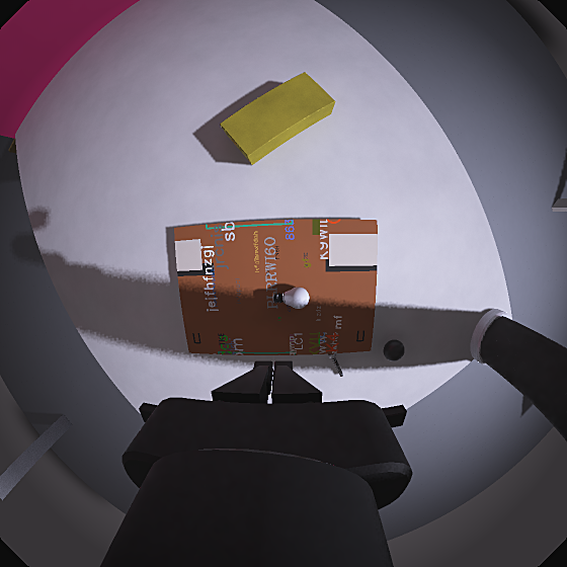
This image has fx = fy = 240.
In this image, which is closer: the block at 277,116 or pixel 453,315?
the block at 277,116
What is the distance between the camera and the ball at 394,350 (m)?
0.252 metres
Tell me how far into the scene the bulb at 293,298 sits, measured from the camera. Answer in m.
0.234 metres
